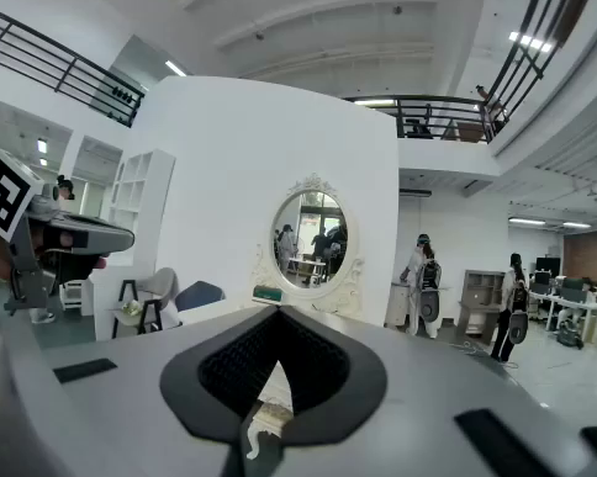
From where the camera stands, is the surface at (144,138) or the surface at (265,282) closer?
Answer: the surface at (265,282)
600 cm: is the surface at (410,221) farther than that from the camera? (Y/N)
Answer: N
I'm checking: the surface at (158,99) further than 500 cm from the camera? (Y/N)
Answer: N
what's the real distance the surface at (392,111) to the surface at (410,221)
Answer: 190 cm
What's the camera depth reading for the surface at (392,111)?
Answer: 242 cm
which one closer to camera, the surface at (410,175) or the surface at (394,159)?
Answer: the surface at (394,159)
